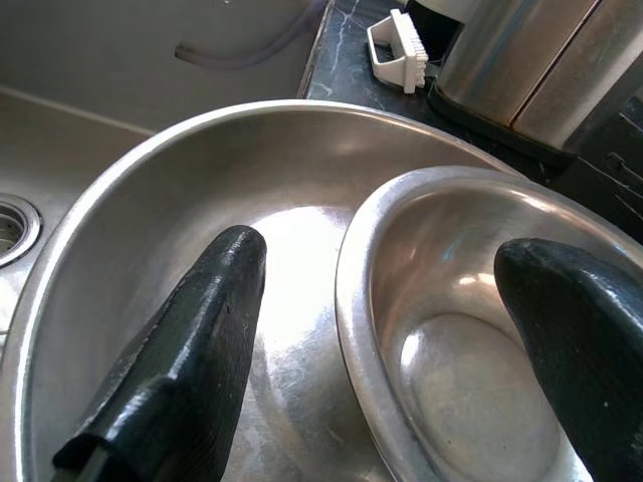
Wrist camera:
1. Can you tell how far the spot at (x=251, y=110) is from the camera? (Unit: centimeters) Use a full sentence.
The spot at (x=251, y=110) sits 13.8 centimeters from the camera.
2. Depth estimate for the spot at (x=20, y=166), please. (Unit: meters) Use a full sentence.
The spot at (x=20, y=166) appears at a camera distance of 0.431 meters.
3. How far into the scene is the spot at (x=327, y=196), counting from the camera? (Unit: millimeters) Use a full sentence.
From where the picture was taken, the spot at (x=327, y=196) is about 164 millimeters away.
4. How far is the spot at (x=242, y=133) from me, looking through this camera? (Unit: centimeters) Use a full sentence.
Along the camera's viewing axis, the spot at (x=242, y=133) is 13.8 centimeters out.
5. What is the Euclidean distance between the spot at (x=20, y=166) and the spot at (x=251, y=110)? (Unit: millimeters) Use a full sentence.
Taking depth into account, the spot at (x=20, y=166) and the spot at (x=251, y=110) are 421 millimeters apart.
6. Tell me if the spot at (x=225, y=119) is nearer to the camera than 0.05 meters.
no
